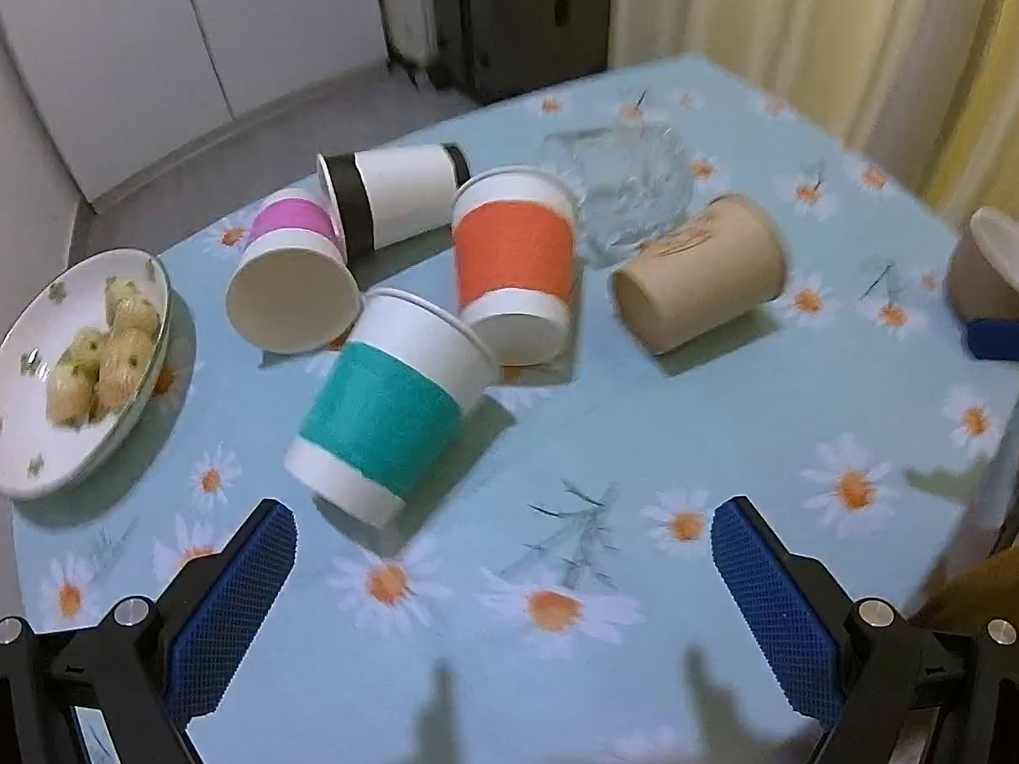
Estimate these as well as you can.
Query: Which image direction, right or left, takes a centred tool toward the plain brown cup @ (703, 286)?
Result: right
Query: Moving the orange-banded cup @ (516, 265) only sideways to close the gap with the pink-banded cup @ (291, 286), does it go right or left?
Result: left
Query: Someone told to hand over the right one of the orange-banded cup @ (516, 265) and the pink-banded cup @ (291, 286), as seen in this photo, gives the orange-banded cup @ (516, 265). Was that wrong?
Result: no
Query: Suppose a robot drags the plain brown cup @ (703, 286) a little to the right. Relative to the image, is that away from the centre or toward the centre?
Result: away from the centre
